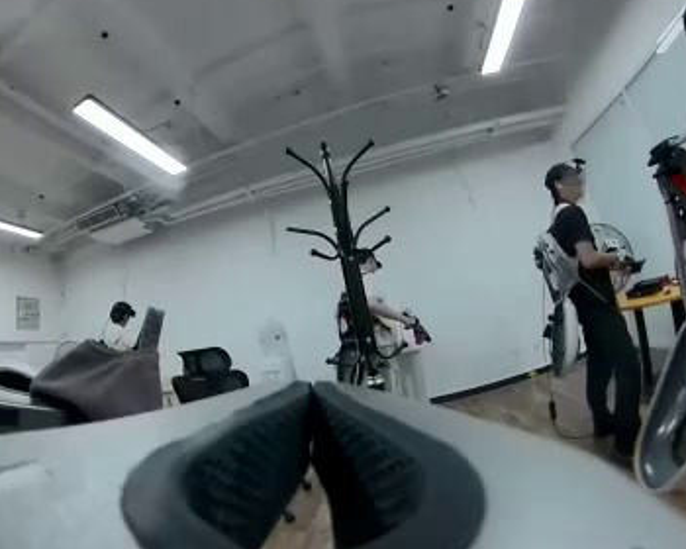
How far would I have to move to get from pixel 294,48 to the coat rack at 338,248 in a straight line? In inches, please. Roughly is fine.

About 111 inches.

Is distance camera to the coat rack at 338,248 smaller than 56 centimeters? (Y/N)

N.

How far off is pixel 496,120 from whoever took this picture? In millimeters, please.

About 2887 millimeters.

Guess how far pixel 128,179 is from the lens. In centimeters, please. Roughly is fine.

About 318 centimeters.

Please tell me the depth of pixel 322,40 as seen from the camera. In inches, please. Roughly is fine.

About 98 inches.

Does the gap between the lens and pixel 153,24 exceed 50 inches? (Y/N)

Y.

